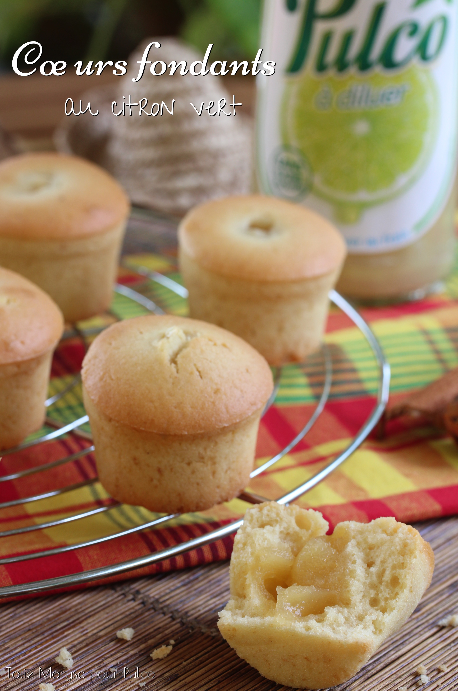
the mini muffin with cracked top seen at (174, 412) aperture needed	5.8cm
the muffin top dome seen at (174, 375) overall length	5.5cm
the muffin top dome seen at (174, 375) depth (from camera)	33.3cm
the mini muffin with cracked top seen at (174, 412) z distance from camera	32.7cm
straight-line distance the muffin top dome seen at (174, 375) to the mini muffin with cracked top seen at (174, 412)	1.2cm
